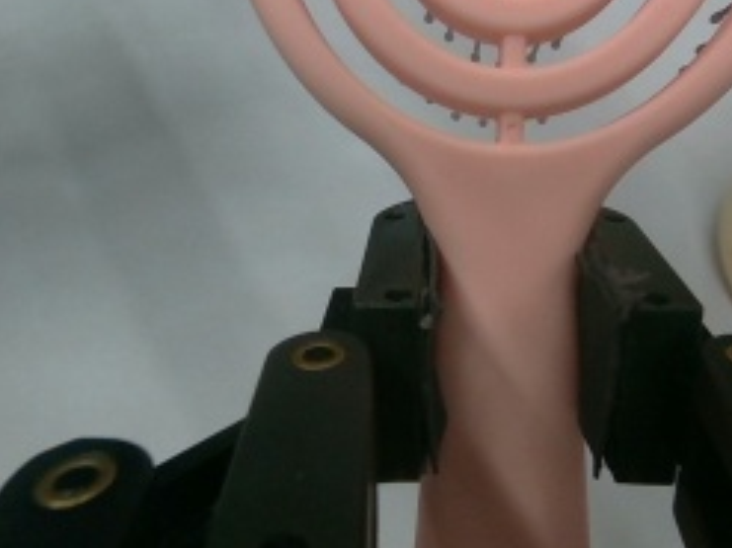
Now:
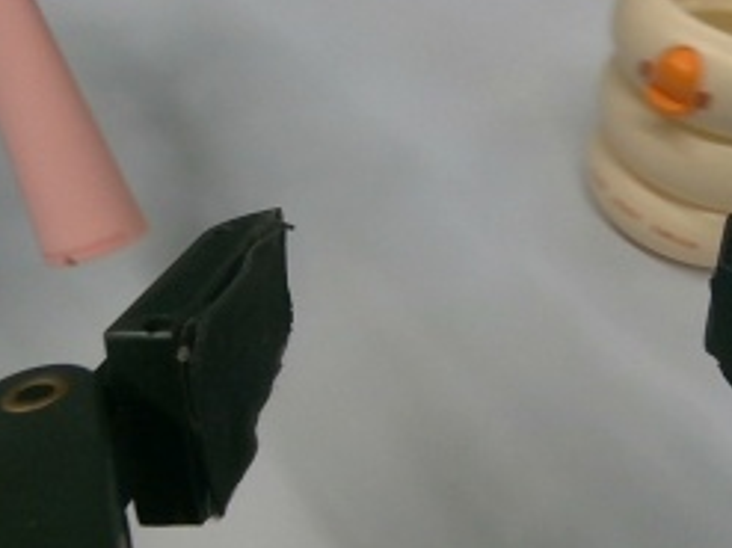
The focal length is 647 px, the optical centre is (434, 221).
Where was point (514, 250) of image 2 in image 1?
hidden
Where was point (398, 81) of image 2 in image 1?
hidden
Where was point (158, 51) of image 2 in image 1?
out of view
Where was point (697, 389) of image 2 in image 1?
out of view
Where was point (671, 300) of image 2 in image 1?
out of view
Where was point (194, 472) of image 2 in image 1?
on the gripper
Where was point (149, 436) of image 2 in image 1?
on the gripper
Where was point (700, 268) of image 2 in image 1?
out of view
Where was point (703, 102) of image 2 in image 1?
out of view
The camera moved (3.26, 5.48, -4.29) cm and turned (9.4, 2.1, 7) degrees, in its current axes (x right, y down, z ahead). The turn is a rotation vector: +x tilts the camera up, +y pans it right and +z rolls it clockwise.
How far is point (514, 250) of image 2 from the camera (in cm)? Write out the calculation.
Match in image 1: hidden, so can't triangulate
Estimated depth ≈ 26.9 cm
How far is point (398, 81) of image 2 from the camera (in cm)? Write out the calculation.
Match in image 1: hidden, so can't triangulate
Estimated depth ≈ 34.8 cm
